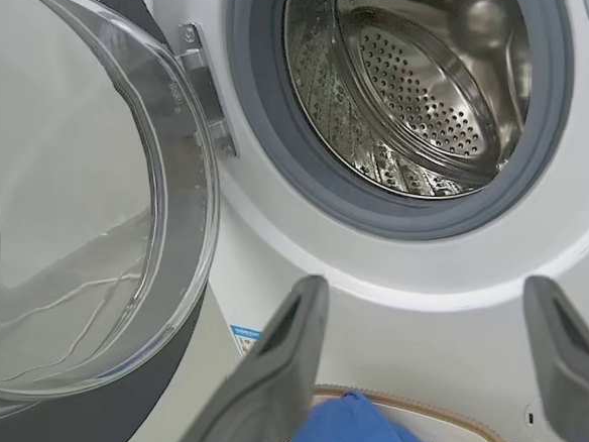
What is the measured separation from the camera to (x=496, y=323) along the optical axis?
1.605 ft

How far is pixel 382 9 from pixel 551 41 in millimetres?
509

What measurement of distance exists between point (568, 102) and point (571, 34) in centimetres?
5.1

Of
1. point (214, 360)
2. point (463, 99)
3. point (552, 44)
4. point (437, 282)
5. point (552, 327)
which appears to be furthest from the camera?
point (214, 360)

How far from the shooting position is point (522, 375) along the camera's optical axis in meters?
0.50

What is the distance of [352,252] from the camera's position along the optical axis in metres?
0.58

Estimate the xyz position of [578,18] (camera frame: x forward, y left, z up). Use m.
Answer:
(0.343, -0.207, 0.153)

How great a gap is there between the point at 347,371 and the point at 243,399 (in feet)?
2.03

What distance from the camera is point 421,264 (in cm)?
53.2

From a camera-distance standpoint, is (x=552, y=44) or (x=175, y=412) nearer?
(x=552, y=44)

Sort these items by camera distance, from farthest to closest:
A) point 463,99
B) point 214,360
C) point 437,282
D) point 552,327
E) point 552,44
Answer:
point 214,360 > point 463,99 > point 437,282 > point 552,44 > point 552,327

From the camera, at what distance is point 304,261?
61.7cm

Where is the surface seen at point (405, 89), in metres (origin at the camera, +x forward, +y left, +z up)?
(0.851, -0.188, 0.226)

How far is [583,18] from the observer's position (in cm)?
34.1

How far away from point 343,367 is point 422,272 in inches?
8.30

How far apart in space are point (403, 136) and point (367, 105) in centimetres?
8.3

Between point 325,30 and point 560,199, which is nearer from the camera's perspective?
point 560,199

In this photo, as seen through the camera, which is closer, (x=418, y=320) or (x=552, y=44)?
(x=552, y=44)

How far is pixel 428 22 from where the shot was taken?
788 millimetres

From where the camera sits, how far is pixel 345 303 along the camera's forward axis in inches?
23.53

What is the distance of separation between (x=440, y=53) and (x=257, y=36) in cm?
37.5

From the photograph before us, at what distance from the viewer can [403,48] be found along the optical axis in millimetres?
826

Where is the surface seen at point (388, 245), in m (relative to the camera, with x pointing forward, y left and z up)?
(0.546, -0.102, -0.027)
